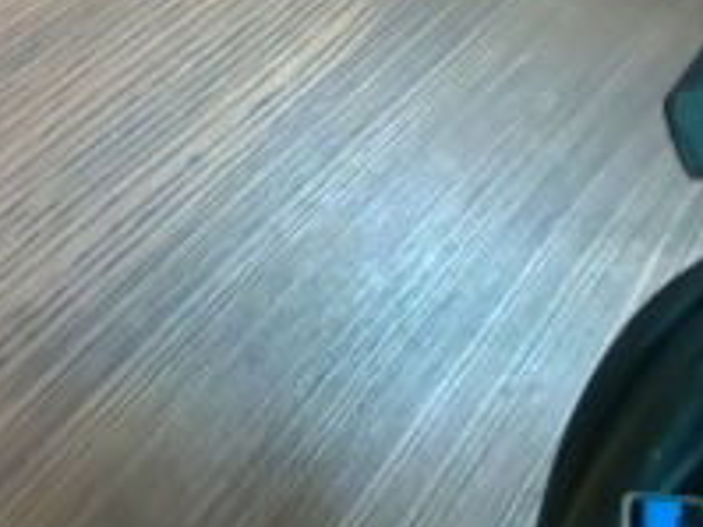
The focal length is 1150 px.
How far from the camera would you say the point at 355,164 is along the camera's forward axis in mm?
341

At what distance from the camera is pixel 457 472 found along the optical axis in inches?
12.24

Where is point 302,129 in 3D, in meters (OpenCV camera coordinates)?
(-0.012, -0.038, 0.338)

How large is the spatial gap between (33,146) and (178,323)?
55mm

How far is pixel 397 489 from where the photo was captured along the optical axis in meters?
0.302

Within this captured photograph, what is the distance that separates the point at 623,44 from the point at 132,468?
0.245m

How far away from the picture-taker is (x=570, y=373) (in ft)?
1.124

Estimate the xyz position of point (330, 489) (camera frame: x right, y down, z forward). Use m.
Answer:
(-0.004, 0.057, 0.294)

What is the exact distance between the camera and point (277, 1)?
0.355m

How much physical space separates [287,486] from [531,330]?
9.3 cm

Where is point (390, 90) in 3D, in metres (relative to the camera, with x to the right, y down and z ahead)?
(0.013, -0.053, 0.360)

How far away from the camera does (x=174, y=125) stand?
1.054 ft

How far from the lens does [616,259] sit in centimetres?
37.1

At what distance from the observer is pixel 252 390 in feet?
0.974

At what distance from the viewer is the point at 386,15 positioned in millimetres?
373

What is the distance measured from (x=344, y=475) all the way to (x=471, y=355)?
0.056 metres
